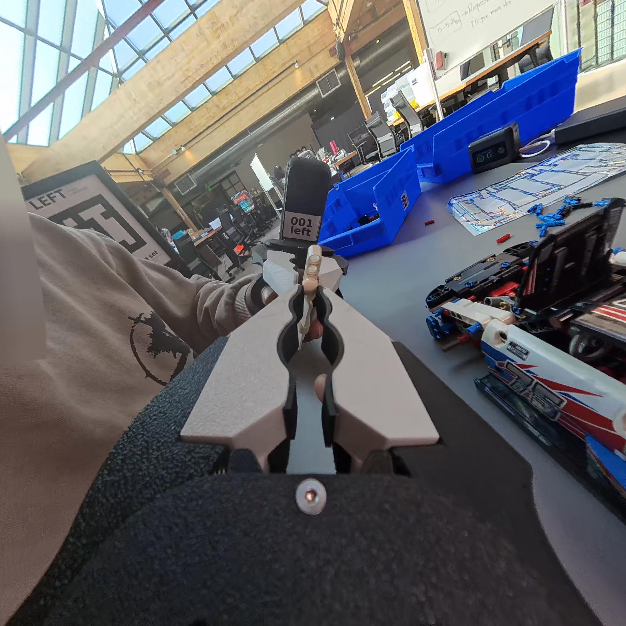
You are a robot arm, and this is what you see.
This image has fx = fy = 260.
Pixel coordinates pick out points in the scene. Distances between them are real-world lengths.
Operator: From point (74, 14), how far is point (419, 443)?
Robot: Close to 6.858 m.
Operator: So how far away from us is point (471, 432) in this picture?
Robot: 0.065 m.
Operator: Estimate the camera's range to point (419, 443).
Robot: I'd estimate 0.063 m.
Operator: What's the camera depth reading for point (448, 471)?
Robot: I'd estimate 0.057 m.
